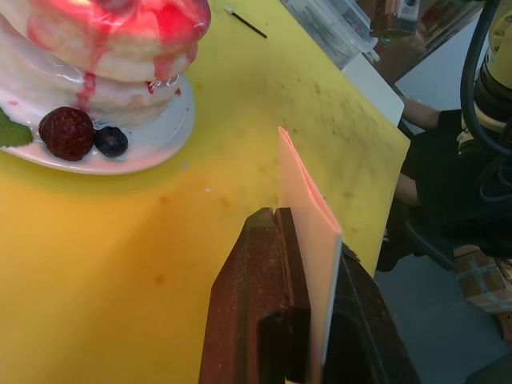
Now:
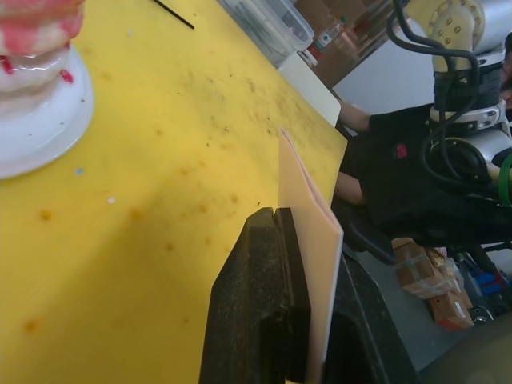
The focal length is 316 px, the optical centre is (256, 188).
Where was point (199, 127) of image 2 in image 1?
[273, 129]
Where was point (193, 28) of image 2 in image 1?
[265, 37]
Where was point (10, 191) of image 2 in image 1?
[141, 180]
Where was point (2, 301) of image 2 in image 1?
[143, 258]
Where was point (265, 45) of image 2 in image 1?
[330, 47]
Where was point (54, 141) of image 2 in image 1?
[170, 142]
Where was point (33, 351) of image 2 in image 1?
[163, 296]
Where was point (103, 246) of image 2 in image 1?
[204, 226]
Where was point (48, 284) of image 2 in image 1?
[169, 250]
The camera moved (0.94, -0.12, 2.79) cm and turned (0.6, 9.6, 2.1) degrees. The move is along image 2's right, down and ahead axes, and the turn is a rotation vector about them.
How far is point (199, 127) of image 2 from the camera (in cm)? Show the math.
Match in image 1: (273, 129)
Lens distortion: small
With the camera's turn undone = (273, 129) rotated by (-0.6, -9.6, -2.1) degrees = (218, 132)
Shift in x = 218 - 199 = 19 px
Pixels from centre = 218 - 256 = -38 px
Depth = (focal length * move right - pixels from centre * move ahead) / shift = (316 * 0.94 - (-38) * 2.79) / 19 = (297.04 - (-106.02)) / 19 = 403.06 / 19 = 21.2 cm
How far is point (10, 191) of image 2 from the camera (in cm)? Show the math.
Match in image 1: (141, 180)
Lens distortion: small
With the camera's turn undone = (141, 180) rotated by (-0.6, -9.6, -2.1) degrees = (76, 188)
Shift in x = 76 - 10 = 66 px
Pixels from centre = 76 - 256 = -180 px
Depth = (focal length * move right - pixels from centre * move ahead) / shift = (316 * 0.94 - (-180) * 2.79) / 66 = (297.04 - (-502.2)) / 66 = 799.24 / 66 = 12.1 cm
